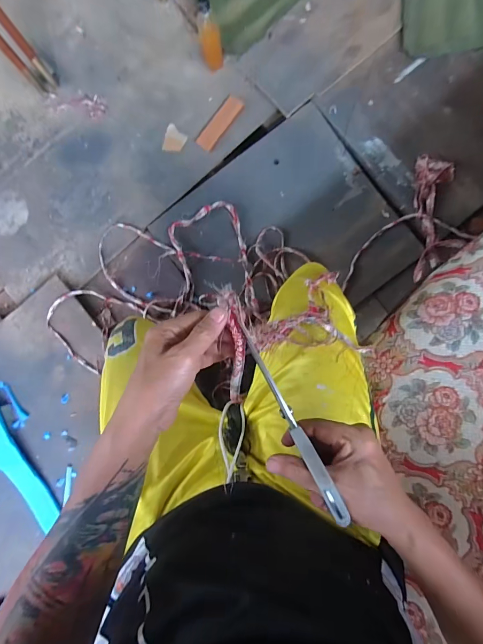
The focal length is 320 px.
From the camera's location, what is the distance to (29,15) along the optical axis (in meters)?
1.06

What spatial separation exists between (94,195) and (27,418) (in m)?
0.71

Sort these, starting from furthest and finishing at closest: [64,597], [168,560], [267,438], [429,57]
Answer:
[429,57] → [267,438] → [168,560] → [64,597]

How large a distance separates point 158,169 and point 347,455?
3.188 ft

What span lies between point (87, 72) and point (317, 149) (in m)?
0.79

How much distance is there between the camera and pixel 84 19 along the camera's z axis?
41.82 inches

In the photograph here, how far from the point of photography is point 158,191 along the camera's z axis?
0.98m

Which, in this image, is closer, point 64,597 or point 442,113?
point 64,597

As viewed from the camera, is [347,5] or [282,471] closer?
[282,471]

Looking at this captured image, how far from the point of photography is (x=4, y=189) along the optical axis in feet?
3.35

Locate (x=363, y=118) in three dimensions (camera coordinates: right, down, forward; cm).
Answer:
(36.0, -60.1, 95.3)

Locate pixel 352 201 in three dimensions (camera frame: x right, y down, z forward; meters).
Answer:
(0.333, -0.362, 0.963)

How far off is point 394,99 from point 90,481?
1201mm

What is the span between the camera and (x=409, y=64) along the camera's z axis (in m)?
0.95

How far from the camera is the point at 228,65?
1.00 metres

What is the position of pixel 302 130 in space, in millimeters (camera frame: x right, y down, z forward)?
(182, -570, 957)

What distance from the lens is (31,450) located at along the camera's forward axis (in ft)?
3.14

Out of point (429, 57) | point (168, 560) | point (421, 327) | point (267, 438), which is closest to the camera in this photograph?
point (168, 560)

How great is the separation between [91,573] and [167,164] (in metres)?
1.00

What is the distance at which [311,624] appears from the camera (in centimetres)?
26.4

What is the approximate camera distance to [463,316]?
470 mm

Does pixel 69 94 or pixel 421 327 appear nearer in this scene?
pixel 421 327

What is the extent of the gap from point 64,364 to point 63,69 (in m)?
0.94
